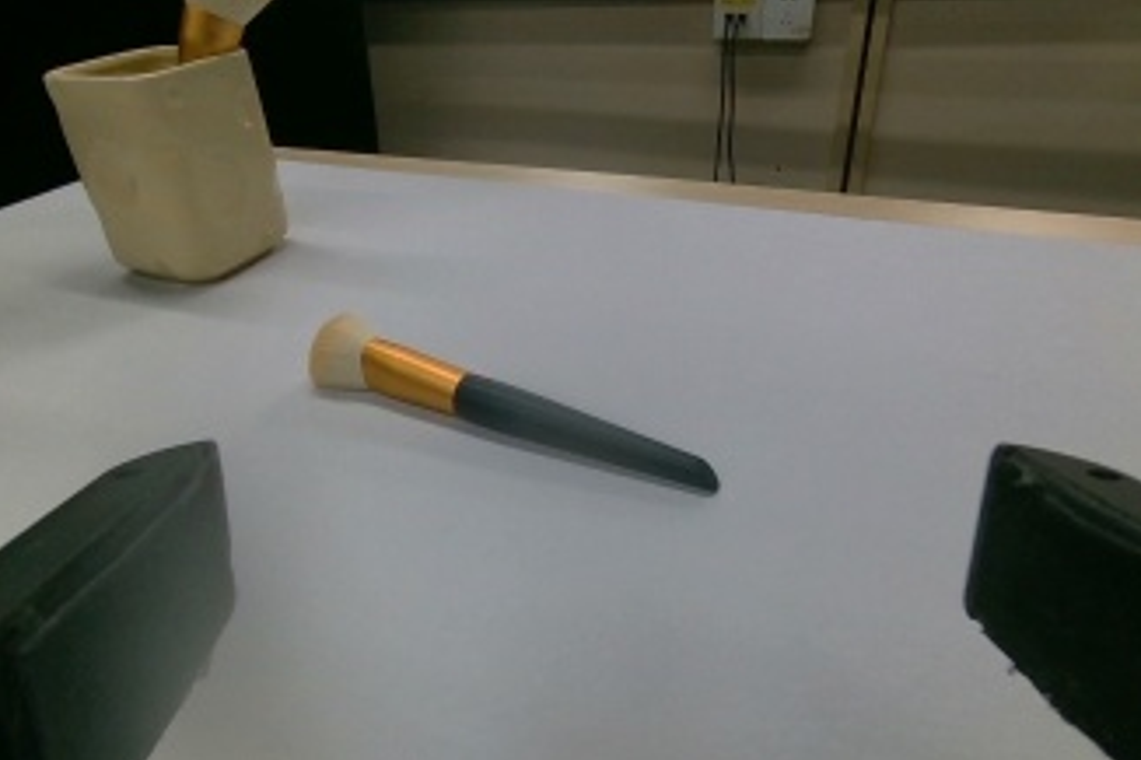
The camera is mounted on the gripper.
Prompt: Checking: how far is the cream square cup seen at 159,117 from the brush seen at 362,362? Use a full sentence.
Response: The cream square cup seen at 159,117 and the brush seen at 362,362 sit about 17.7 cm from each other.

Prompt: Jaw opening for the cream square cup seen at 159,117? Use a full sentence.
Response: Measured across, the cream square cup seen at 159,117 comes to 9.7 cm.

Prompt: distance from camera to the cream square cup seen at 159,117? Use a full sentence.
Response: The cream square cup seen at 159,117 is at a depth of 36.3 cm.

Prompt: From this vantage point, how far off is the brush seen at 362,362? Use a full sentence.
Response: Along the camera's viewing axis, the brush seen at 362,362 is 30.1 cm out.

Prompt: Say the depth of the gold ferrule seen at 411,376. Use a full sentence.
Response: The distance from the camera to the gold ferrule seen at 411,376 is 29.1 cm.

